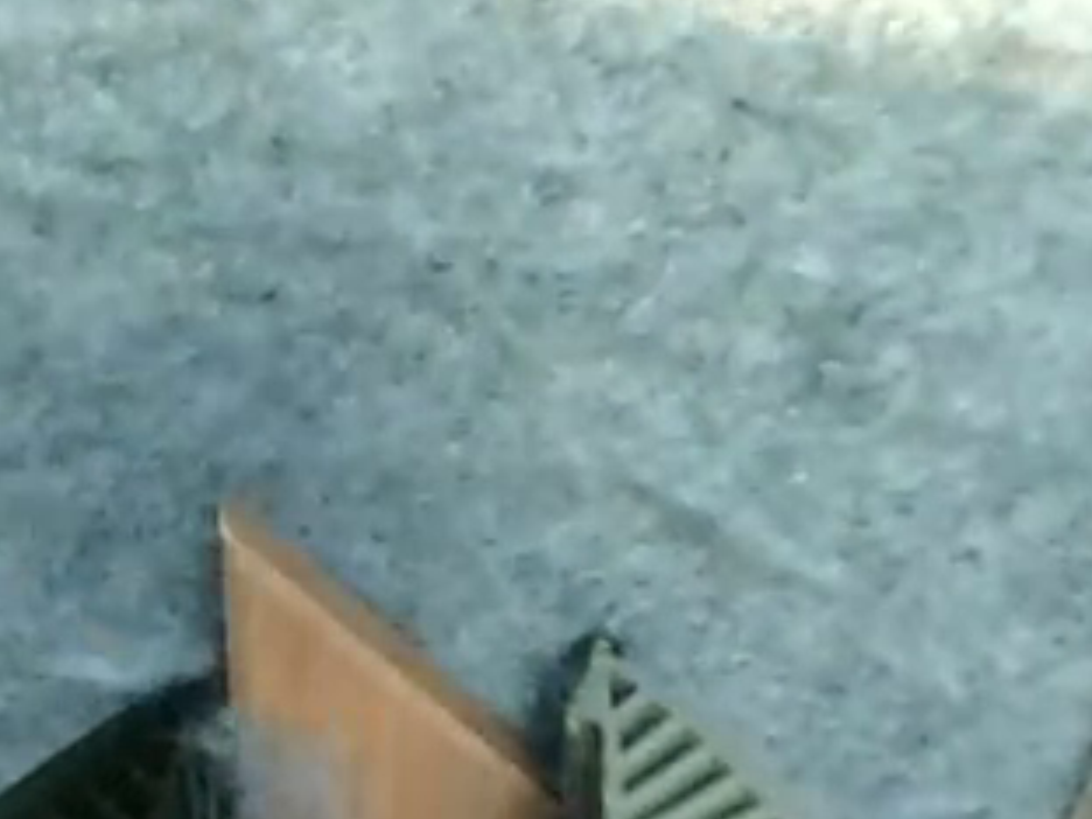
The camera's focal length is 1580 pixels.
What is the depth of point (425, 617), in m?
0.114
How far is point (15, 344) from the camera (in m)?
0.107
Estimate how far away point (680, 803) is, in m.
0.103
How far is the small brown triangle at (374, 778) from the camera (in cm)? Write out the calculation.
Physical size ~ 2.1 cm
Edges: (235, 786), (529, 770)
Apparent size = sqrt((529 - 235)**2 + (786 - 770)**2) = 294 px
Depth = focal length * physical size / apparent size = 1580 * 2.1 / 294 = 11.3 cm
